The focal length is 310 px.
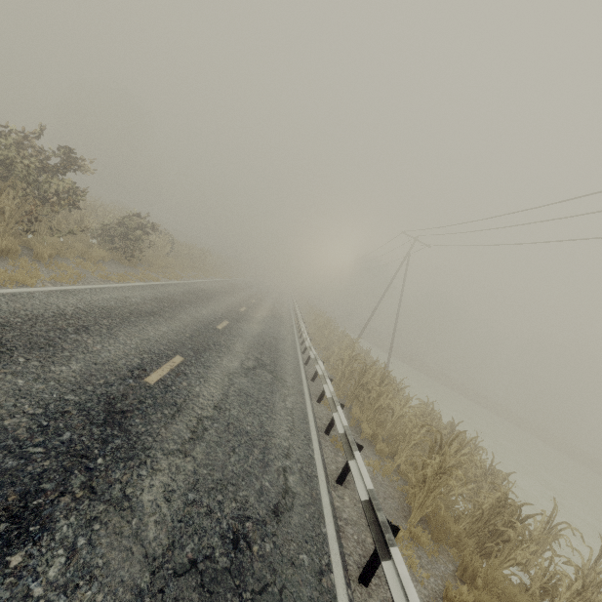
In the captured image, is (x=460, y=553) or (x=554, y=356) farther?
(x=554, y=356)

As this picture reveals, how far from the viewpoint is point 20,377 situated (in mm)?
4137

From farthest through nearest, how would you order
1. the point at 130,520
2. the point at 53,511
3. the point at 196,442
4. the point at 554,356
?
the point at 554,356 > the point at 196,442 > the point at 130,520 > the point at 53,511

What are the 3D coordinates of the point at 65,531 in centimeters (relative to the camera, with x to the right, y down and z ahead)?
(-205, 200, 271)

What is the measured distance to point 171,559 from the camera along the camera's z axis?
9.74 feet

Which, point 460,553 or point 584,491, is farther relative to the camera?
point 584,491

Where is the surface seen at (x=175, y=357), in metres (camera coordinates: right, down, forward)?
(-2.90, 1.31, 7.15)

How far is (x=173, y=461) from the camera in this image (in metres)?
4.13

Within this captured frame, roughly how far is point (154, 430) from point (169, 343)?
11.6 feet

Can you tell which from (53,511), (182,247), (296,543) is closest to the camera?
(53,511)

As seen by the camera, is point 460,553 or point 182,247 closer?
point 460,553

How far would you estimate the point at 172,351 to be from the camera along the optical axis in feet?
24.2

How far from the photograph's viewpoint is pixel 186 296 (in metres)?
14.0

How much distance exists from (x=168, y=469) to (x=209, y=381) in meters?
2.99

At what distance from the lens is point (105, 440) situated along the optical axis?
3.86m

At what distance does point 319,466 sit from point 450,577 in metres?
2.70

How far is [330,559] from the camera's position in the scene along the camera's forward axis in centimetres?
411

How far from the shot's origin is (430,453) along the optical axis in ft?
22.8

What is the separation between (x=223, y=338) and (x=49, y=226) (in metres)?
7.74

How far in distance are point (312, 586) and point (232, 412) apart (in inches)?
126

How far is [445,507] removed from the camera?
25.1 feet
